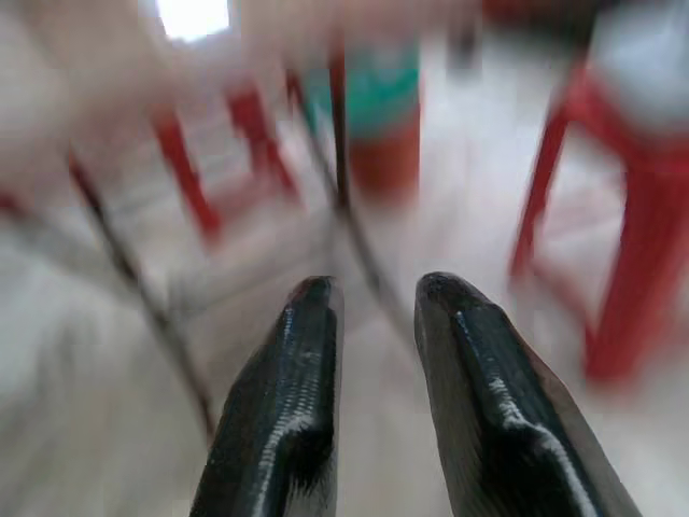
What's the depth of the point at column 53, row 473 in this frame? About 33.3in
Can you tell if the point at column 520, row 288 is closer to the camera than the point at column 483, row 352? No
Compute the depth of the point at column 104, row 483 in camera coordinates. About 32.2in
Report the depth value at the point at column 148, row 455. About 32.8in
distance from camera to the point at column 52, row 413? About 36.4in
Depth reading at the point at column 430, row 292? About 3.6in
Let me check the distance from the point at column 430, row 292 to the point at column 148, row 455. About 36.1in
